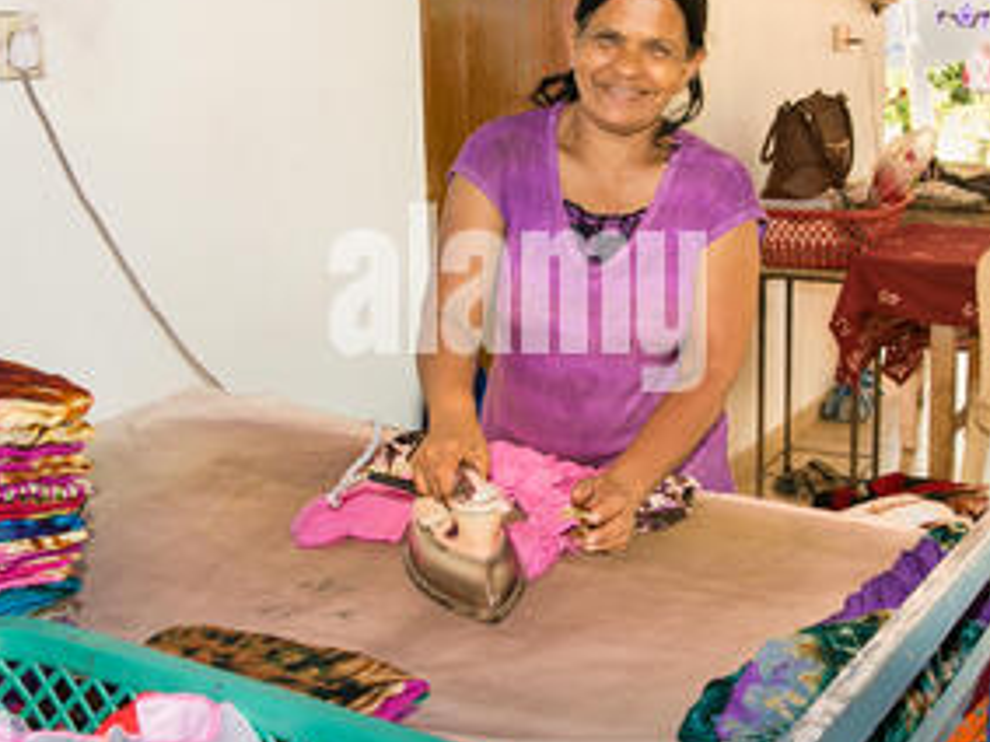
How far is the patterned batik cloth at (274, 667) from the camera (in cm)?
115.5
